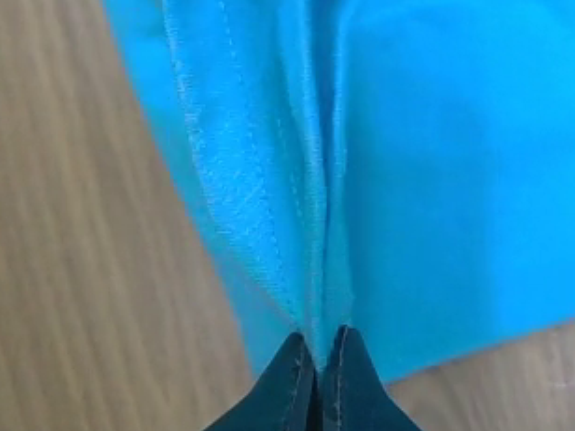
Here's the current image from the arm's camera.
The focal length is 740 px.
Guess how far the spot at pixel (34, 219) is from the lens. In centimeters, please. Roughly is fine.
around 22 centimeters
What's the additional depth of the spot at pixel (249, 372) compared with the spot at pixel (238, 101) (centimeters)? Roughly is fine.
around 4 centimeters
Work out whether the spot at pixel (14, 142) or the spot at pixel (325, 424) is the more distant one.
the spot at pixel (14, 142)
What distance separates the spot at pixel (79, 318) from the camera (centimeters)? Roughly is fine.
around 23 centimeters
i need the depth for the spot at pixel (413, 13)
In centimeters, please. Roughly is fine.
around 19 centimeters
